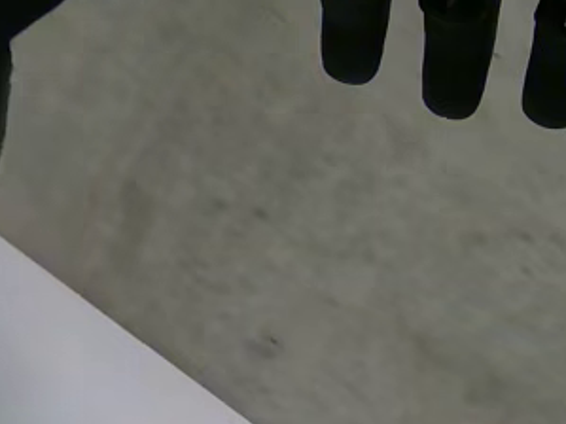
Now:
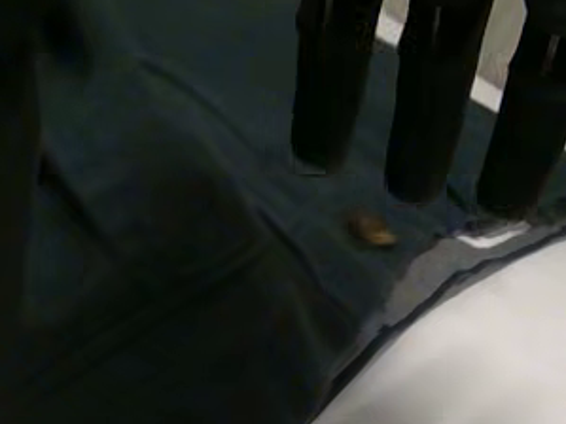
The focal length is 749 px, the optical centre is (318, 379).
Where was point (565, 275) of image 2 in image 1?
out of view
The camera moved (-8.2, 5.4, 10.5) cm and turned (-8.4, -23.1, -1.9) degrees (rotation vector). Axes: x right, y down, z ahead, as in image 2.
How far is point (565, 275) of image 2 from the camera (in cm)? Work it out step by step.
In image 1: out of view, so can't triangulate
Depth by eye ≈ 36.7 cm
